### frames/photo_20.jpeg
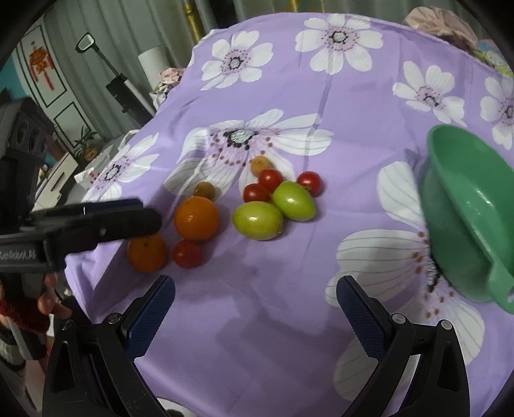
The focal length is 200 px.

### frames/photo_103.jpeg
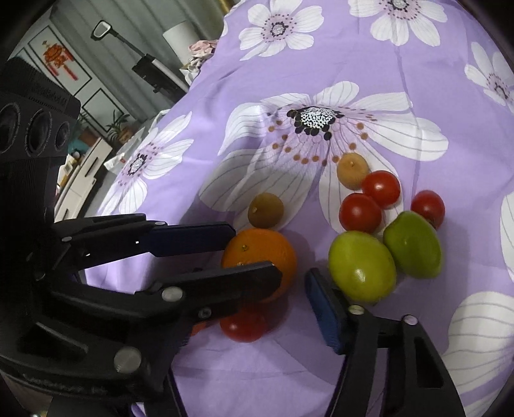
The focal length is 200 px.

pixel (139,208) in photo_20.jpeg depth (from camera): 10.5 centimeters
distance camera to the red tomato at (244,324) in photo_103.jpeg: 10.2 centimeters
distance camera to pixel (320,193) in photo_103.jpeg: 15.1 centimeters
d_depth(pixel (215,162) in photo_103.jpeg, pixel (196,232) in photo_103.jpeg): 9.3 centimeters
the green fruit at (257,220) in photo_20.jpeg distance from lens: 17.2 centimeters
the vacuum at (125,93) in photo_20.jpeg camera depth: 90.8 centimeters
